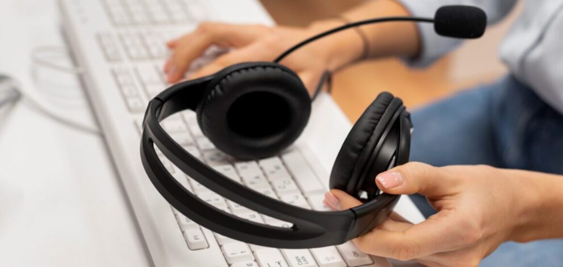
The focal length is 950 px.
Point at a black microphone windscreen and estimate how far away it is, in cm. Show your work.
Position in the image: (460, 21)
Opposite edges: (434, 20), (486, 23)
Apparent size = √((486 - 434)² + (23 - 20)²) = 52 px
Physical size ≈ 3.5 cm
Depth = focal length × physical size / apparent size = 950 × 3.5 / 52 = 63.9 cm
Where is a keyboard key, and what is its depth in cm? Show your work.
Position in the image: (302, 173)
Opposite edges: (287, 153), (317, 193)
Apparent size = √((317 - 287)² + (193 - 153)²) = 50 px
Physical size ≈ 3.2 cm
Depth = focal length × physical size / apparent size = 950 × 3.2 / 50 = 60.8 cm
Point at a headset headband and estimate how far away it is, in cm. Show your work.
Position in the image: (240, 193)
Opposite edges: (143, 139), (345, 241)
Apparent size = √((345 - 143)² + (241 - 139)²) = 226 px
Physical size ≈ 11.8 cm
Depth = focal length × physical size / apparent size = 950 × 11.8 / 226 = 49.6 cm
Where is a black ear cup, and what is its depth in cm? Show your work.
Position in the image: (254, 109)
Opposite edges: (198, 120), (309, 98)
Apparent size = √((309 - 198)² + (120 - 98)²) = 113 px
Physical size ≈ 7.0 cm
Depth = focal length × physical size / apparent size = 950 × 7.0 / 113 = 58.8 cm
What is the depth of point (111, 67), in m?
0.678
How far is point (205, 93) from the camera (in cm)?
57.4
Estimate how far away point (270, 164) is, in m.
0.602
